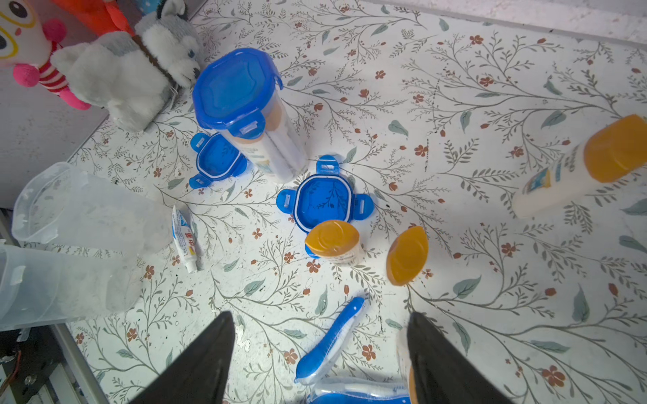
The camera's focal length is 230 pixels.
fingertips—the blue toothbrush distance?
Around 17.5 centimetres, I'd say.
